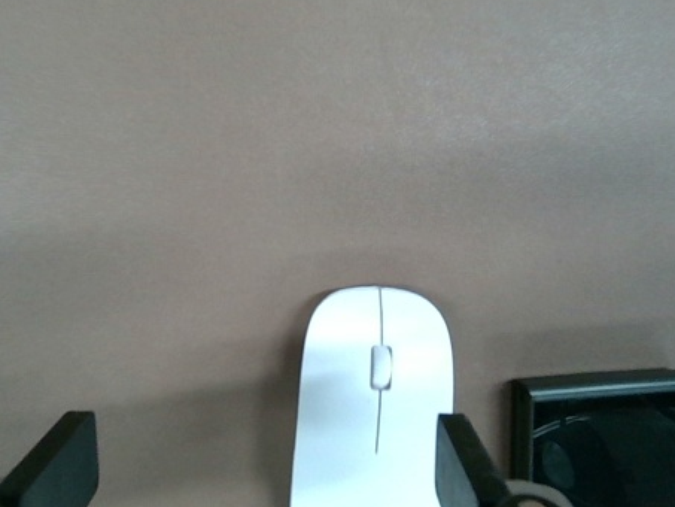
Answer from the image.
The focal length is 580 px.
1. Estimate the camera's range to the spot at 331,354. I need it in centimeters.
Roughly 20.6 cm.
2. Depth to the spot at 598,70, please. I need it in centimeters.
Its depth is about 22.4 cm.
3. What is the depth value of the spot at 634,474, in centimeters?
23.6 cm, roughly.
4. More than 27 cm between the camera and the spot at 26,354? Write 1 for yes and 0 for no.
0
